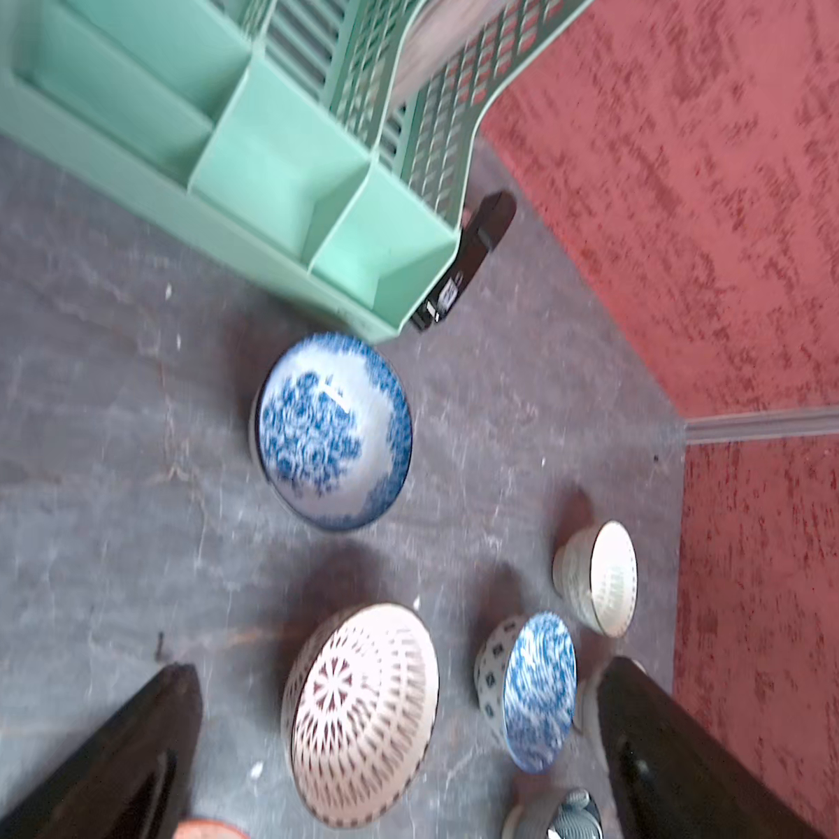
Input: Is the blue-white floral bowl at (329, 424) left or right of the gripper, and by how much? Roughly is fine.
Output: 5 cm to the left
Input: Gripper-to-cream lattice bowl at (362, 689) alignment offset, please. Roughly is fine.
Output: 2 cm to the left and 22 cm down
Input: how much further forward from the fingertips to the cream lattice bowl at (362, 689)
Roughly is fine.
Output: ~15 cm
Input: tcp to the blue-white floral bowl at (329, 424) along the approach axis, how far
Roughly is fine.
Output: ~24 cm
